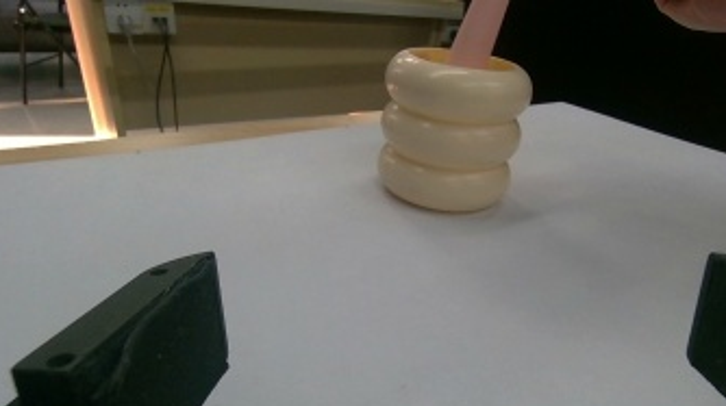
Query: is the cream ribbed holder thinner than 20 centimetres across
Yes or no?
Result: Yes.
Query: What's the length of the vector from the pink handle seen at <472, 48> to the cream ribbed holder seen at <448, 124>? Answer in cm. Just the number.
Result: 6.6
